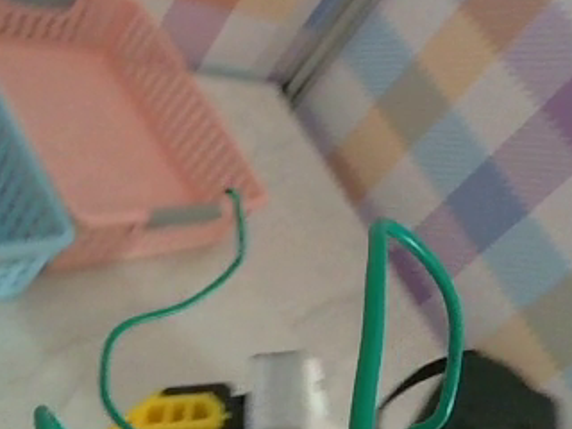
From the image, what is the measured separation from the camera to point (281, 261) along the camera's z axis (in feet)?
2.513

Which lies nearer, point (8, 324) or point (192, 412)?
point (192, 412)

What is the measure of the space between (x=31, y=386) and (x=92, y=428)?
52mm

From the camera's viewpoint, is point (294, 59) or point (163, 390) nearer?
point (163, 390)

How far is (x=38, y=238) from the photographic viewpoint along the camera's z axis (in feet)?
1.778

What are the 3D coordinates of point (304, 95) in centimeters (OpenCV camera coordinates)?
(3.0, -17.5, 106.4)

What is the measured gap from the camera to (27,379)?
518 millimetres

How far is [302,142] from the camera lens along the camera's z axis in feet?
3.137

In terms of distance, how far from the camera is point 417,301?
935 millimetres

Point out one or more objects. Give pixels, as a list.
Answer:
- green cable [365,374]

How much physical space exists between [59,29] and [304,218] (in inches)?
12.98

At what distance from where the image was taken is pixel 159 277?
2.144ft

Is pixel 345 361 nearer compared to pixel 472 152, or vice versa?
pixel 345 361

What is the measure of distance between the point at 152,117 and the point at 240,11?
0.732 ft

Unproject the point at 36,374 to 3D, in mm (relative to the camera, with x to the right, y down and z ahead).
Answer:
(-182, 118, 526)

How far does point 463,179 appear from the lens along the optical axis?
88.8 centimetres

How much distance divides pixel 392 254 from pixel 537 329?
0.756 feet

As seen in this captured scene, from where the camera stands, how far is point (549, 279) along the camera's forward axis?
2.650 ft
